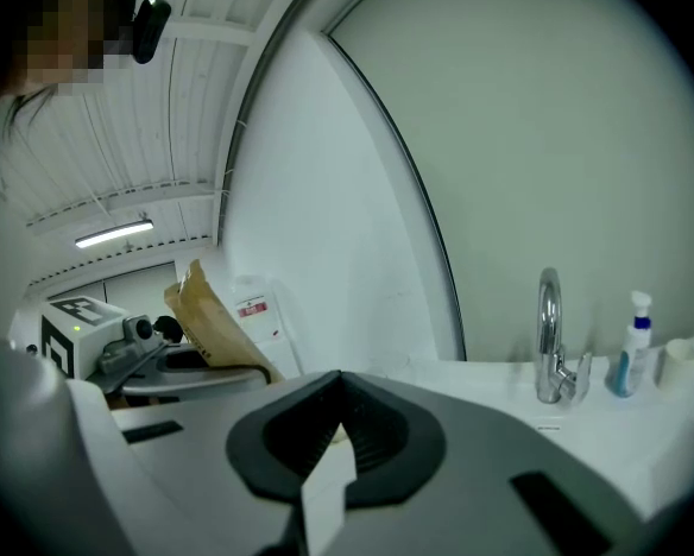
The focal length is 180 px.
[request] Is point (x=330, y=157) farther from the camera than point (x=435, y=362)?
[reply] yes
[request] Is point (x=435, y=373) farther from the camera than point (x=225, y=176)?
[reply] no
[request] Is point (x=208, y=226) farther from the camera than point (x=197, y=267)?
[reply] yes
